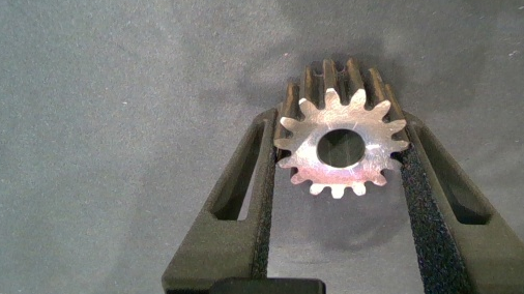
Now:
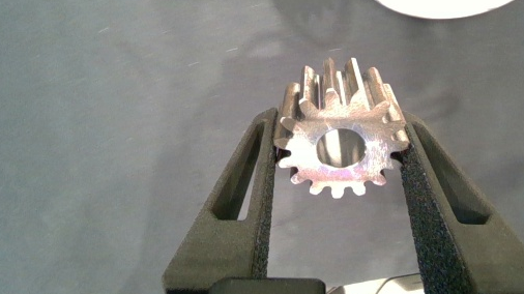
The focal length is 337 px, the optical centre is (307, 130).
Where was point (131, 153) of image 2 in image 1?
[122, 128]
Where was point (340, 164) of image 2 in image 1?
moved
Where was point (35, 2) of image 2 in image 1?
out of view
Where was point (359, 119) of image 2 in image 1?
moved
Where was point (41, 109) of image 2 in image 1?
out of view
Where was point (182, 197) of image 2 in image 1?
[192, 204]
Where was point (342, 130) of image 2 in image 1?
moved
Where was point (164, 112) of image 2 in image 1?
[188, 70]
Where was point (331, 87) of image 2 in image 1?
moved
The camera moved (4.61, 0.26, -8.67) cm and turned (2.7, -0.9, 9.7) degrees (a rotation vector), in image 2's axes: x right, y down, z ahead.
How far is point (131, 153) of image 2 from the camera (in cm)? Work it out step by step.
Same point in image 1: (122, 128)
Lens distortion: small
Without the rotation = (122, 128) rotated by (-2.7, 0.9, -9.7) degrees = (132, 174)
Disparity in y = 174 - 153 = 21 px
Pixels from centre = 174 - 130 = 44 px
Depth = (focal length · move down - pixels from centre · move ahead) / disparity = (337 · 0.26 - 44 · (-8.67)) / 21 = (87.62 - (-381.48)) / 21 = 469.1 / 21 = 22.3 cm
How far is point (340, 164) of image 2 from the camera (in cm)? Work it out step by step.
Same point in image 1: it moved, so can't triangulate
Estimated depth ≈ 10.9 cm
